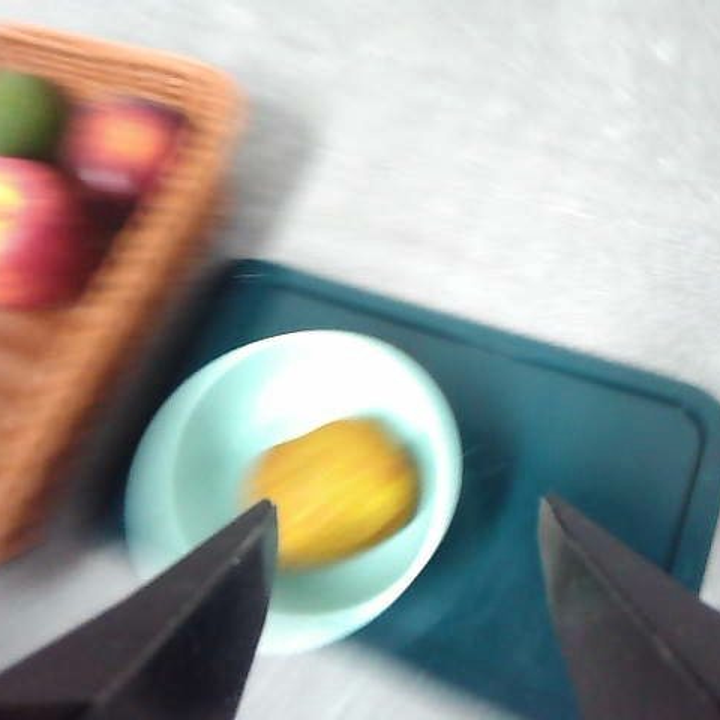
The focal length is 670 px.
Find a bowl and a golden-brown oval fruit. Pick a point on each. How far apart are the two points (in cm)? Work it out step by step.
Bowl: at (206, 449), depth ≈ 28.4 cm
Golden-brown oval fruit: at (333, 489), depth ≈ 26.0 cm
Gap across the image ≈ 5.7 cm
Depth gap = 28.4 − 26.0 = 2.4 cm
Straight-line distance = √(gap across the image² + depth gap²) = √(5.7² + 2.4²) = 6.2 cm
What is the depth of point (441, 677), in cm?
27.1
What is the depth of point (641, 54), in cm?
38.4
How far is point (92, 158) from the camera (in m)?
0.32
